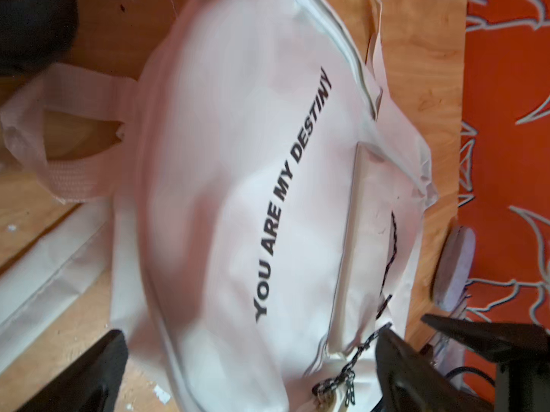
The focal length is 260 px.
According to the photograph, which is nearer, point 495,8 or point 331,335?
point 331,335

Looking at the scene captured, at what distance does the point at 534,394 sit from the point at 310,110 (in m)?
0.27

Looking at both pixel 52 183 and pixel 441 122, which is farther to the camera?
pixel 441 122

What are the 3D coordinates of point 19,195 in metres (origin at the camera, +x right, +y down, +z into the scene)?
(-0.145, -0.006, 0.130)

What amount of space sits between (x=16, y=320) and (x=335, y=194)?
0.805 feet

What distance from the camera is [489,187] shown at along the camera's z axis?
24.25 inches

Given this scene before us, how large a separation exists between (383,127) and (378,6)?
5.80 inches

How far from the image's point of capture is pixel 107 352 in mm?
84

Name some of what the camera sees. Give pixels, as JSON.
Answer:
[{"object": "backpack", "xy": [234, 174]}]

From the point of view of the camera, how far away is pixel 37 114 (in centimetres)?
13.0

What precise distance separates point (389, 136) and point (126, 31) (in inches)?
11.38

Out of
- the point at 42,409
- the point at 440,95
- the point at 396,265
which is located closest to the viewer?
the point at 42,409

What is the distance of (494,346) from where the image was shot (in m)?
0.25

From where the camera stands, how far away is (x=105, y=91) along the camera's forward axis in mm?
150

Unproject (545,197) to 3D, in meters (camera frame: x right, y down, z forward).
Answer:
(0.520, -0.016, 0.557)

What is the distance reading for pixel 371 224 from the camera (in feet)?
0.92

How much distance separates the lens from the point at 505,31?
1.760ft

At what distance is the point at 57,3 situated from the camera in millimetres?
89
